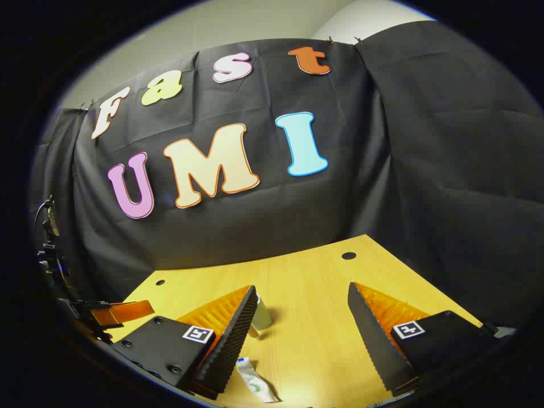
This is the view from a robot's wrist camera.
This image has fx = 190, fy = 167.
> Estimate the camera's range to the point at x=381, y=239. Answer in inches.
The point at x=381, y=239 sits about 29.9 inches away.
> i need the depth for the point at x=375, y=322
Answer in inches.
That's 2.8 inches.
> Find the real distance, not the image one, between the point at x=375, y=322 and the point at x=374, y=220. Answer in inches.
~31.4 inches
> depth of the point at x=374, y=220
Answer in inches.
29.5 inches, roughly.
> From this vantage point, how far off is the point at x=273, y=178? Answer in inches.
Roughly 28.0 inches.
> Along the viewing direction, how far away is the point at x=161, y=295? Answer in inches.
Roughly 22.9 inches.
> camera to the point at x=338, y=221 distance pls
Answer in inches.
Close to 29.4 inches.
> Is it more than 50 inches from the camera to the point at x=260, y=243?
no
